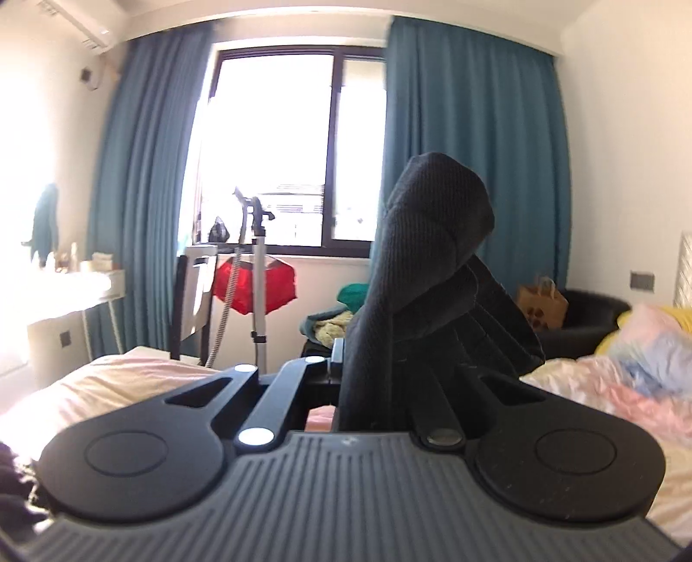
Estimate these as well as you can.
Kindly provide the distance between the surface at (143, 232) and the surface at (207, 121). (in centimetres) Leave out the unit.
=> 80.1
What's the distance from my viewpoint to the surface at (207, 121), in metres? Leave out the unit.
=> 1.732
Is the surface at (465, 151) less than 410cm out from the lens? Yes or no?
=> Yes
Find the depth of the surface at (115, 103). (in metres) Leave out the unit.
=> 1.579
